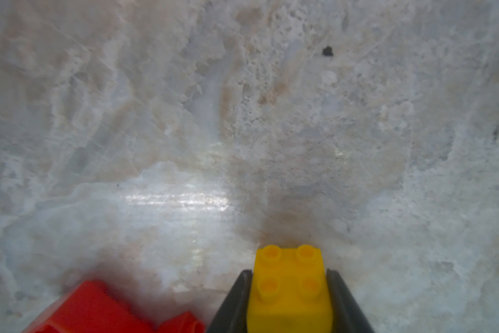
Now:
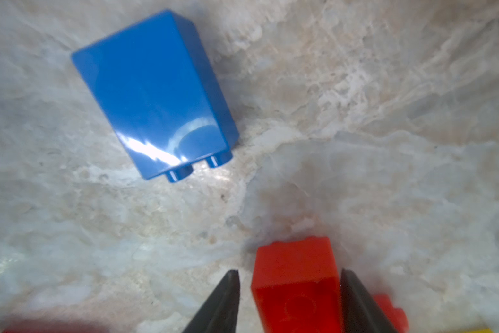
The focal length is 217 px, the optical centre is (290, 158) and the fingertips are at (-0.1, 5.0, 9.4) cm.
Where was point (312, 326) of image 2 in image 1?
out of view
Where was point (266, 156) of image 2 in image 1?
[2, 241]
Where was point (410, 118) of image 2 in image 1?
[78, 173]
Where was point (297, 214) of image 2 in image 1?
[62, 273]
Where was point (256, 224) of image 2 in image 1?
[39, 291]
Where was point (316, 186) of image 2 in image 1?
[56, 248]
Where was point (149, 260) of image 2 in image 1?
out of view
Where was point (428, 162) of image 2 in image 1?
[123, 197]
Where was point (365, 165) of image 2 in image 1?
[77, 219]
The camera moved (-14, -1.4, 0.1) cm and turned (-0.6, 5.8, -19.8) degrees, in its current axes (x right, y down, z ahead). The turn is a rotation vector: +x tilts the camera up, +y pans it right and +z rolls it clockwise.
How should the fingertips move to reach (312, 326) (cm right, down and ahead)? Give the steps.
Same point in image 1: out of view, so can't triangulate
Estimated depth ≈ 8.2 cm
Right of the camera ≈ 0.8 cm
Down from the camera ≈ 6.0 cm
From the fingertips = (right, down, depth) - fingertips = (0.8, 6.0, 8.2) - (-0.1, 5.0, 9.4) = (0.9, 1.0, -1.2) cm
Between the fingers? yes
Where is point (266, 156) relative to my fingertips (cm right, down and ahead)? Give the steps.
Same point in image 1: (2, 241)
Lens distortion: small
Corrected for the turn = (2, 241) rotated by (0.6, -5.8, 19.8) degrees = (-81, 129)
Shift in x = -81 - 266 = -347 px
Pixels from centre = -81 - 290 = -371 px
Depth = (focal length · move right - pixels from centre · move ahead) / shift = (217 · (-14) - (-371) · 0.1) / (-347) = (-3038 - (-37.1)) / (-347) = -3000.9 / (-347) = 8.6 cm
Right of the camera = (x - centre x) · depth / focal length = (266 - 290) · 8.6 / 217 = -1.0 cm
Down from the camera = (y - centre y) · depth / focal length = (156 - 158) · 8.6 / 217 = -0.1 cm
From the fingertips = (right, down, depth) - fingertips = (-1.0, -0.1, 8.6) - (-0.1, 5.0, 9.4) = (-0.9, -5.1, -0.8) cm
Between the fingers? no
